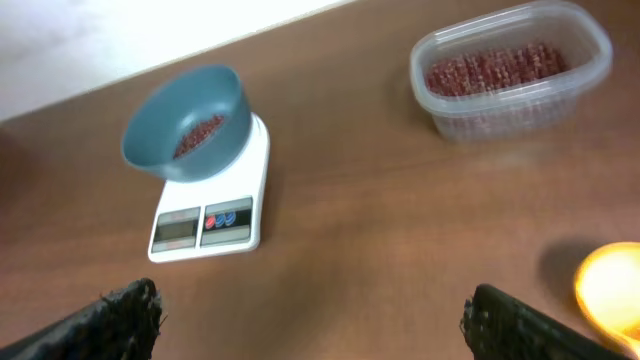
When you look at this picture and think about how far things are from the camera, which would you say is nearer, point (x=376, y=285) or point (x=64, y=72)?

point (x=376, y=285)

Which one's further back, point (x=345, y=338) or point (x=113, y=121)?

point (x=113, y=121)

Which is closer to the camera if you compare point (x=368, y=339) and point (x=47, y=55)?

point (x=368, y=339)

How far away does point (x=16, y=163) sit from the point where this was shot, in centimetres? Digits only.

70.8

Please estimate how far point (x=64, y=72) lies from point (x=113, y=121). Report lengths in centimetres. Digits only.

22.8

